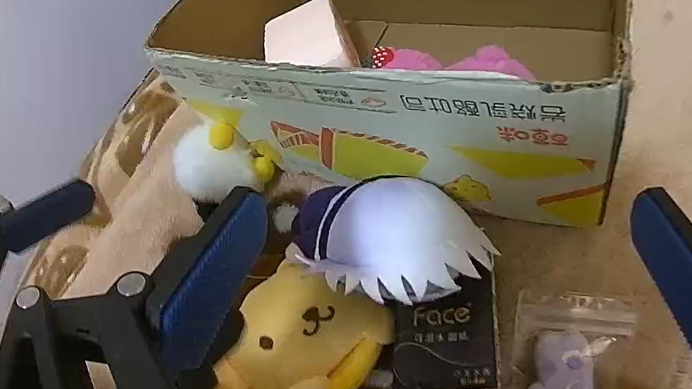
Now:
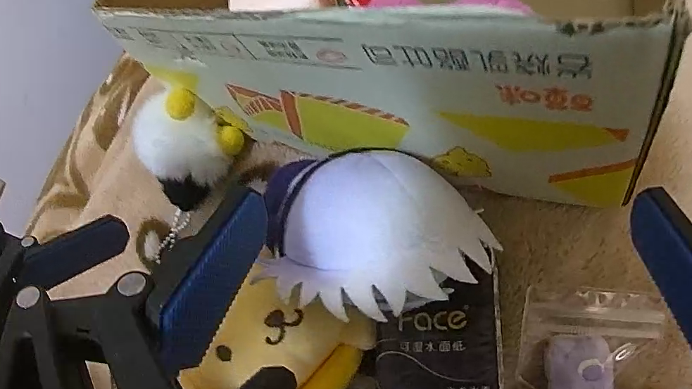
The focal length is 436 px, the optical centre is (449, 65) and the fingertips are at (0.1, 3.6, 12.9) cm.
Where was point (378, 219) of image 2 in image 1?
[406, 228]
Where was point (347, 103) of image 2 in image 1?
[379, 139]
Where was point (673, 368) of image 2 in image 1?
[644, 362]
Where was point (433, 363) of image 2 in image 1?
[443, 350]
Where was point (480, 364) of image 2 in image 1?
[482, 350]
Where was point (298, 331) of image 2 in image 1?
[331, 325]
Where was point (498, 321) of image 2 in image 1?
[496, 318]
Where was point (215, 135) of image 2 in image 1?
[251, 165]
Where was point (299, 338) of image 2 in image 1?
[331, 331]
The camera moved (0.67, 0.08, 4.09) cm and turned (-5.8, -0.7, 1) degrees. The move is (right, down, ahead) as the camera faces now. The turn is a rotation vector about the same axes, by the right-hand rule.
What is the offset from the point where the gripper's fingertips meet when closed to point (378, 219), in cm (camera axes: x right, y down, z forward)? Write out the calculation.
Match in image 1: (406, 228)
Lens distortion: too large to triangulate
Depth by eye ≈ 11.5 cm
Right of the camera ≈ -2.0 cm
Down from the camera ≈ 4.3 cm
Offset = (right, down, depth) - fingertips = (-2.0, 4.3, 11.5) - (0.1, 3.6, 12.9) = (-2.1, 0.7, -1.4) cm
If I closed now, would that point be between the fingertips? maybe
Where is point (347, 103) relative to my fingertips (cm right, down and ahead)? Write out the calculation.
Match in image 1: (379, 139)
Lens distortion: small
Without the rotation = (379, 139) rotated by (5.8, 0.7, -1) degrees = (386, 95)
Shift in x = 386 - 347 = 39 px
Pixels from centre = 386 - 449 = -63 px
Depth = (focal length × move right - pixels from centre × move ahead) / shift = (436 × 0.67 - (-63) × 4.09) / 39 = (292.12 - (-257.67)) / 39 = 549.79 / 39 = 14.1 cm
Right of the camera = (x - centre x) × depth / focal length = (347 - 449) × 14.1 / 436 = -3.3 cm
Down from the camera = (y - centre y) × depth / focal length = (103 - 65) × 14.1 / 436 = 1.2 cm
Offset = (right, down, depth) - fingertips = (-3.3, 1.2, 14.1) - (0.1, 3.6, 12.9) = (-3.4, -2.4, 1.2) cm
If I closed now, would that point be between the fingertips? no
